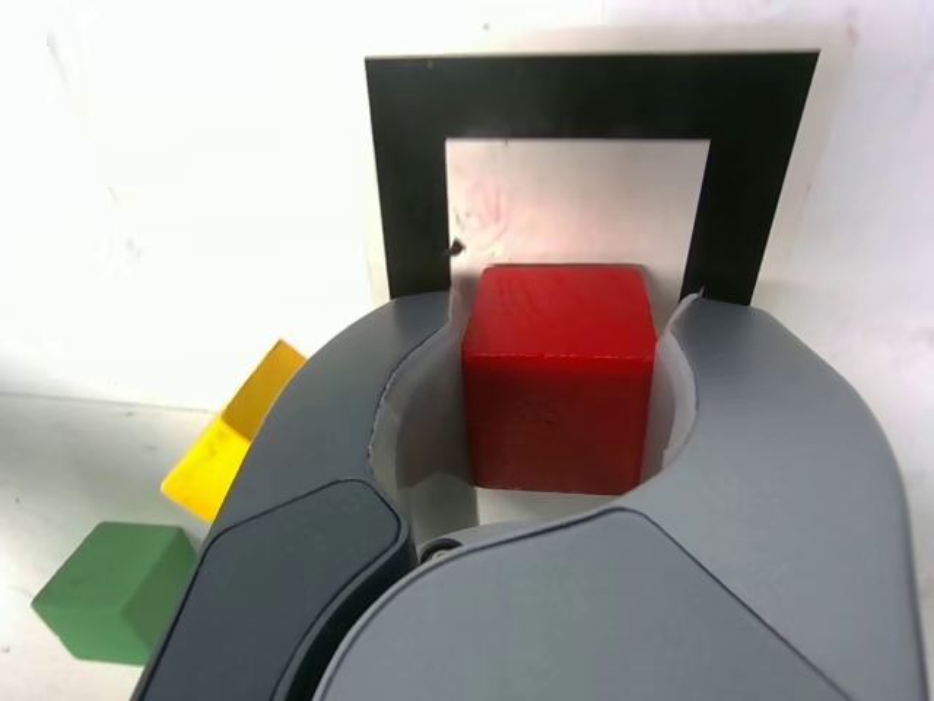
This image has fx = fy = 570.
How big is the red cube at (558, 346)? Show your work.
True size ≈ 5.6 cm
Endpoints: (558, 266), (558, 491)
Size in the image = 491 - 266 = 225 px
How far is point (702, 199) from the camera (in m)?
0.14
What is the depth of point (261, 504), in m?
0.07
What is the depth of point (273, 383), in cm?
16.9
